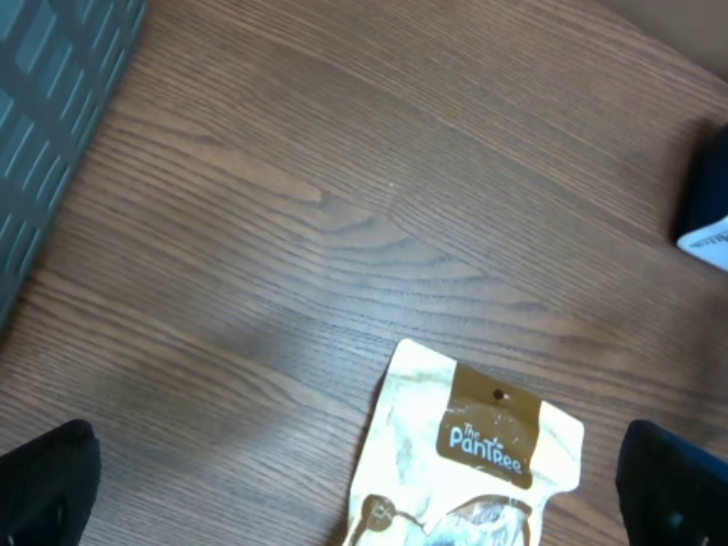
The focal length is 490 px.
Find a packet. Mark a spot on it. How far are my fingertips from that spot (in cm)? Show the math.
Where the fingertips would meet: at (345, 448), depth ≈ 9.5 cm
Packet: at (472, 449), depth ≈ 31.6 cm
Ahead = object depth - fingertip depth = 31.6 - 9.5 = 22.1 cm
Right of the fingertips ≈ 7.9 cm
Down from the fingertips ≈ 7.9 cm
Total distance = √(ahead² + right² + down²) = √(22.1² + 7.9² + 7.9²) = 24.8 cm
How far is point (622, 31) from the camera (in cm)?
40.9
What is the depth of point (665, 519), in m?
0.074
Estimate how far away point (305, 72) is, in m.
0.344
